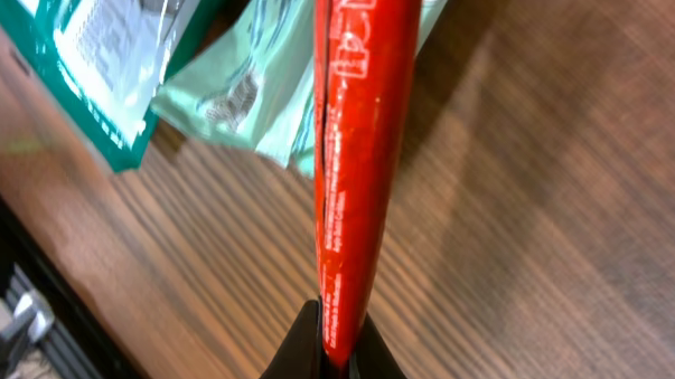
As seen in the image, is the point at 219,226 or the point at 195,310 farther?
the point at 195,310

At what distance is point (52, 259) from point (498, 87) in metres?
0.317

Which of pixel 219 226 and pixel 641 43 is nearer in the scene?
pixel 641 43

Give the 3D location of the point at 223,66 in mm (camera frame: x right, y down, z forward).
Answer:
(-39, -42, 122)

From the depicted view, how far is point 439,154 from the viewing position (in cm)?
12.5

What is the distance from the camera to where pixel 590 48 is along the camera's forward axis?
10.0 cm

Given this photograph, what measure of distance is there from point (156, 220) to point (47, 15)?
0.112m

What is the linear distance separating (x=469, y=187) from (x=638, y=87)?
0.052m

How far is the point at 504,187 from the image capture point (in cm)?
11.9

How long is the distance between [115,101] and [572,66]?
17.9 centimetres

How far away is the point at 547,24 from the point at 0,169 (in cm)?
35.0

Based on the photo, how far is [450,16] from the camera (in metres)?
0.112

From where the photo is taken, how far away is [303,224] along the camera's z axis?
158 millimetres

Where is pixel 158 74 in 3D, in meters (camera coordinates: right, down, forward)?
(-0.074, -0.048, 0.148)

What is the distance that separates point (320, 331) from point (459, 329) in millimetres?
88

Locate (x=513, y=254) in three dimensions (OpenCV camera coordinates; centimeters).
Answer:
(6.0, 2.2, 12.4)

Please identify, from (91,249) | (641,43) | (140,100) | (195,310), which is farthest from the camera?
(91,249)

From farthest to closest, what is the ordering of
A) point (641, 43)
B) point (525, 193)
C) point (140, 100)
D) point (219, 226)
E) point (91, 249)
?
point (91, 249)
point (219, 226)
point (140, 100)
point (525, 193)
point (641, 43)

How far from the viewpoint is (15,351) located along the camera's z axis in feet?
0.909

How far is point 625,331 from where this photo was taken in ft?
0.381

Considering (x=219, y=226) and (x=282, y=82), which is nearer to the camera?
(x=282, y=82)

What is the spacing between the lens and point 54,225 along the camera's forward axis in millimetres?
253

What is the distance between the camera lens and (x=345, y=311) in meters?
0.061
